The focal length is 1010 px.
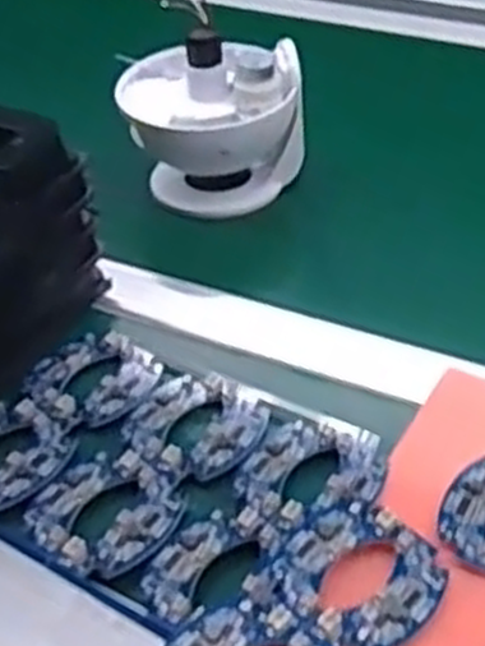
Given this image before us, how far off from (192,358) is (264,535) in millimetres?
134

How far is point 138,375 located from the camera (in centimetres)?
54.0

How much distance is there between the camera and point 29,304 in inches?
21.43

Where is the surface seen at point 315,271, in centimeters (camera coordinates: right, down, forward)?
(5.3, -3.7, 72.3)

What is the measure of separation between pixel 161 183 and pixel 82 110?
2.042ft

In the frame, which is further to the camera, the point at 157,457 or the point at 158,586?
the point at 157,457

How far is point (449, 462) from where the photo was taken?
463mm

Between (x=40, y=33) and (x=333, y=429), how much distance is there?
0.877 m

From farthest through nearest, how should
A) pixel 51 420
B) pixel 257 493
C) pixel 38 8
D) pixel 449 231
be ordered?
pixel 38 8 → pixel 449 231 → pixel 51 420 → pixel 257 493

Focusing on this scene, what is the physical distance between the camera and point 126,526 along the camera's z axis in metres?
0.458

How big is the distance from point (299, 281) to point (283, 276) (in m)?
0.012

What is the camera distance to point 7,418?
51.7 centimetres

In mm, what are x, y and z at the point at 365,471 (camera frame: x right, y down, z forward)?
(57, 68, 471)

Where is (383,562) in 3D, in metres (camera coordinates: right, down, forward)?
(0.059, 0.099, 0.424)

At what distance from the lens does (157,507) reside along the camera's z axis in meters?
0.466

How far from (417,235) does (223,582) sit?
36.4cm

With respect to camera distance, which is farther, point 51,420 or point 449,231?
point 449,231

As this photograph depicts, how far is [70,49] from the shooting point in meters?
1.257

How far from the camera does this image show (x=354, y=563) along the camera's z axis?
0.424m

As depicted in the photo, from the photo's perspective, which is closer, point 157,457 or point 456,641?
point 456,641

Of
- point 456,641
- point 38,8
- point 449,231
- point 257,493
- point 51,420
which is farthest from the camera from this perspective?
point 38,8

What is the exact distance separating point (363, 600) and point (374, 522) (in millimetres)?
37

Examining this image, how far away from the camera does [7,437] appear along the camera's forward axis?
0.511 metres
